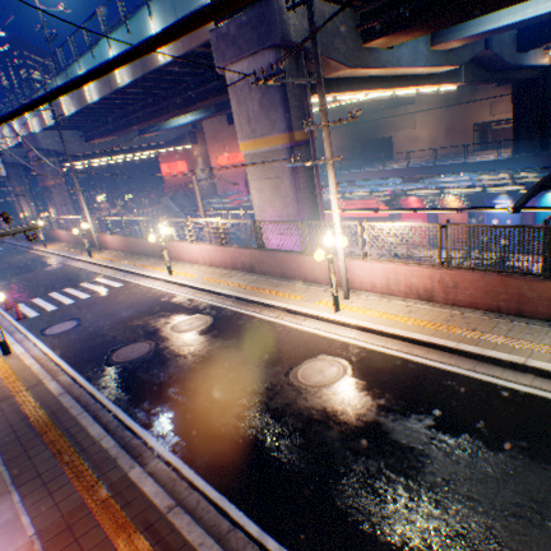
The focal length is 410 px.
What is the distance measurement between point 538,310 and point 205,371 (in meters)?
8.04

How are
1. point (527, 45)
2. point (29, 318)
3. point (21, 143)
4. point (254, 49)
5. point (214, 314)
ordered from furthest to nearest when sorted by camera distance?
point (21, 143)
point (527, 45)
point (29, 318)
point (254, 49)
point (214, 314)

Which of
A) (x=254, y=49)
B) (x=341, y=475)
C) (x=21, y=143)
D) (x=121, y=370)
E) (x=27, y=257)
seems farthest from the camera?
(x=21, y=143)

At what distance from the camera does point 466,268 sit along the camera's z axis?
10063 mm

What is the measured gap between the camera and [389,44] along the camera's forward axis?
17018 millimetres

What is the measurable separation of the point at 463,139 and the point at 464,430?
5255 centimetres

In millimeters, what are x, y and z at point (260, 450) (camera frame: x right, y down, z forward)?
(-251, 3138, 7121)

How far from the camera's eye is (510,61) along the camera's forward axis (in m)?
26.3

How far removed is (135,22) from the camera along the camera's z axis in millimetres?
21346

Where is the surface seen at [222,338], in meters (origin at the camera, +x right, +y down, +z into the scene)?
(-1.53, 1.88, 11.97)

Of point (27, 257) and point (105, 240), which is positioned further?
point (27, 257)

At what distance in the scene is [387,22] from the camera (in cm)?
1553

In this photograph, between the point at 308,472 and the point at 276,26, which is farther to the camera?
the point at 276,26

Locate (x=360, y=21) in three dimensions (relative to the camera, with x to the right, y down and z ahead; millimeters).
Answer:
(3328, -9819, 16290)

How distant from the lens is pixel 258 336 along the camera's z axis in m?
11.7

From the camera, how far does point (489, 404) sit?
714cm

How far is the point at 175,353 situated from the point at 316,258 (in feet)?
15.8

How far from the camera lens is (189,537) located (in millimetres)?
5444

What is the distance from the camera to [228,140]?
5025 centimetres

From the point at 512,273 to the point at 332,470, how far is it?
20.6ft

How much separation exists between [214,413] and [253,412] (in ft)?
2.76

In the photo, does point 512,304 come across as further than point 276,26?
No

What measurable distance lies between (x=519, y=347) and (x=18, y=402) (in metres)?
11.7
